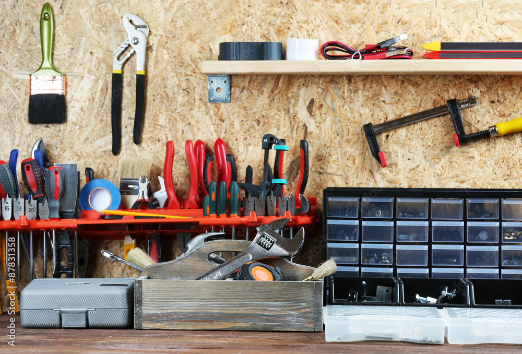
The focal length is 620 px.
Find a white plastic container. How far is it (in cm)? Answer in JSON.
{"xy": [383, 323], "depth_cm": 95.6}
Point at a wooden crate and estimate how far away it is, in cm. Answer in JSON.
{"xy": [228, 305], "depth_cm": 97.9}
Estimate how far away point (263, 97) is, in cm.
130.9
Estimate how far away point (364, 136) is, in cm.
129.4
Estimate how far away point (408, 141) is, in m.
1.287
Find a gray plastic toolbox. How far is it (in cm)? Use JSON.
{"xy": [77, 303], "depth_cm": 99.9}
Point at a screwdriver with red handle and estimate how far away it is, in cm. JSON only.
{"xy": [36, 195], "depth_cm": 118.7}
